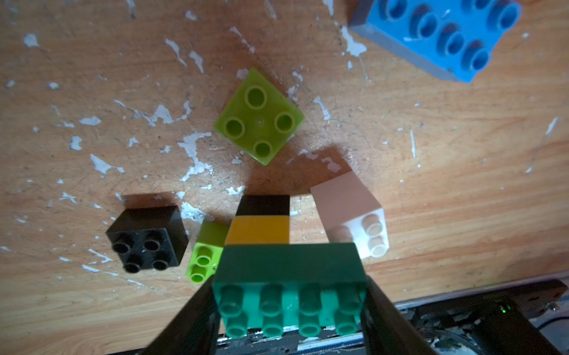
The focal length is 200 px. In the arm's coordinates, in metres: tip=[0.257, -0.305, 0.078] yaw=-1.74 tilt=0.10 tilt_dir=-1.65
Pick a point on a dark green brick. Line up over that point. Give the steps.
Dark green brick: pixel (289, 265)
Spot straight below the gripper: (288, 284)
Gap right in the image: about -0.001 m
Gap up in the image: about 0.016 m
Image right, in the arm's axes = (cos(yaw), sin(yaw)) = (cos(-1.74), sin(-1.74)) = (-0.168, -0.986)
Image up, in the arm's axes = (-sin(yaw), cos(yaw)) = (0.986, -0.168)
Move = gap right * image right + gap up * image up = -0.001 * (-0.168, -0.986) + 0.016 * (0.986, -0.168) = (0.016, -0.002) m
New position = tip + move = (0.257, -0.305) + (0.016, -0.002) = (0.273, -0.307) m
Distance to move = sqrt(0.016^2 + (-0.002)^2) = 0.016 m
Lined up already (within 0.02 m)? 0.016 < 0.02, so yes
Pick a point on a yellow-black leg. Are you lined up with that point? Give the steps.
Yellow-black leg: pixel (260, 227)
Spot straight below the gripper: (288, 284)
Gap right in the image: about -0.014 m
Gap up in the image: about 0.007 m
Image right, in the arm's axes = (cos(yaw), sin(yaw)) = (cos(-1.74), sin(-1.74)) = (-0.168, -0.986)
Image up, in the arm's axes = (-sin(yaw), cos(yaw)) = (0.986, -0.168)
Move = gap right * image right + gap up * image up = -0.014 * (-0.168, -0.986) + 0.007 * (0.986, -0.168) = (0.009, 0.013) m
New position = tip + move = (0.257, -0.305) + (0.009, 0.013) = (0.266, -0.292) m
Distance to move = sqrt(0.009^2 + 0.013^2) = 0.016 m
Lined up (within 0.02 m)? 0.016 < 0.02, so yes
